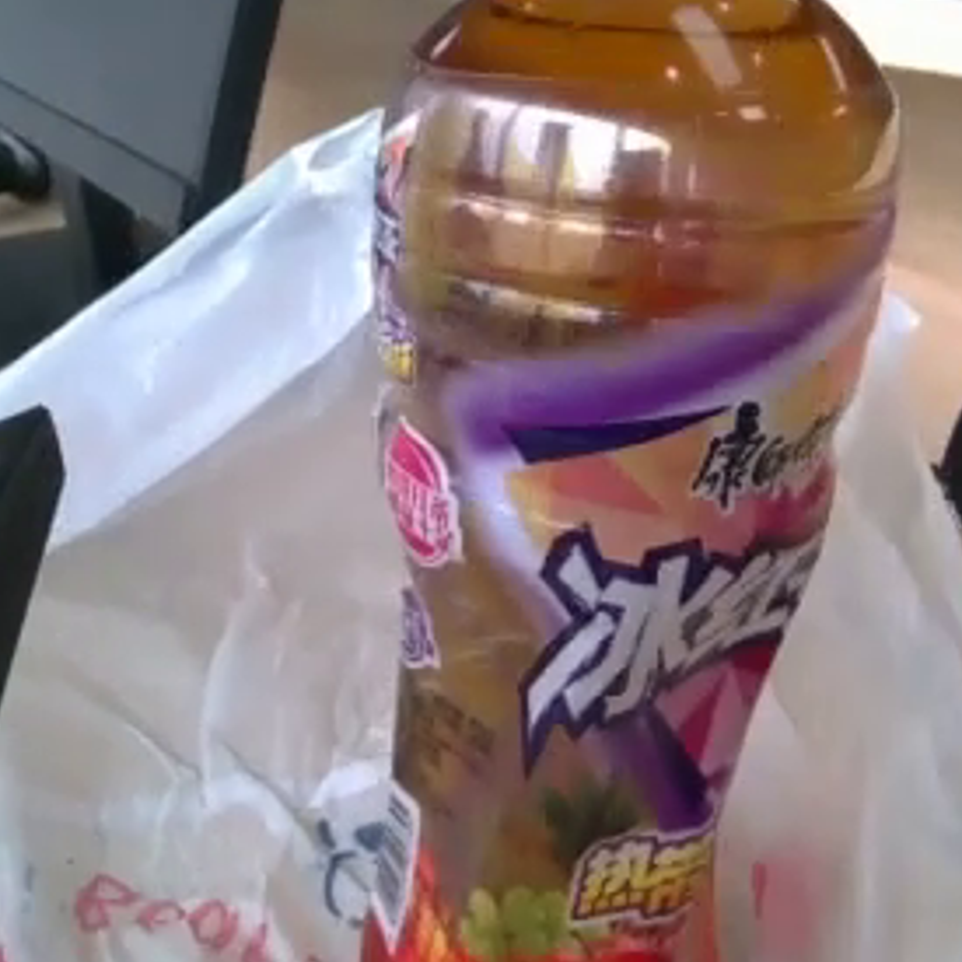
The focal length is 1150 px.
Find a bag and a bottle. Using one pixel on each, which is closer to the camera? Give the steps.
Bag: at (166, 858), depth ~ 25.5 cm
Bottle: at (638, 152), depth ~ 11.8 cm
Comparison: 11.8 < 25.5
Closer to the camera: bottle
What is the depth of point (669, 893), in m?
0.168
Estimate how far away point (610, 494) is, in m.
0.129
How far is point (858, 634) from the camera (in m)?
0.212
